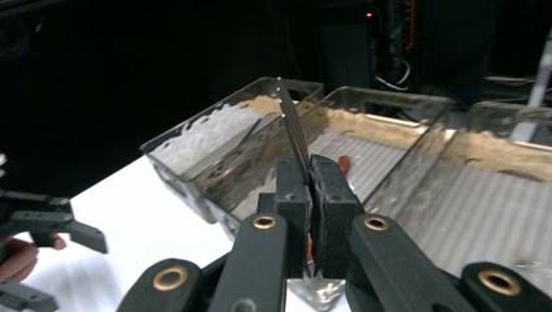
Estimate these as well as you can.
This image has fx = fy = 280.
Measure how far the spot at pixel (115, 125) and the spot at pixel (95, 98) are from each other.
(A) 10.0 centimeters
(B) 5.3 centimeters
(C) 18.9 centimeters

A

nearer the camera? the spot at pixel (115, 125) or the spot at pixel (538, 238)
(A) the spot at pixel (538, 238)
(B) the spot at pixel (115, 125)

A

From where this photo was taken, how far away is the spot at pixel (95, 98)?
(A) 85.8 centimeters
(B) 47.0 centimeters
(C) 156.7 centimeters

A

The spot at pixel (237, 282) to the spot at pixel (538, 238), how far?
(A) 60.8 centimeters
(B) 31.0 centimeters

B

Out of the spot at pixel (89, 22) and the spot at pixel (324, 55), which one is the farther away?
(A) the spot at pixel (89, 22)
(B) the spot at pixel (324, 55)

B

is the spot at pixel (237, 282) behind the spot at pixel (227, 168) depth-wise
(A) Yes
(B) No

B

Kindly provide the distance between the spot at pixel (227, 168) and the spot at pixel (324, 55).
(A) 211.3 centimeters
(B) 124.3 centimeters

B

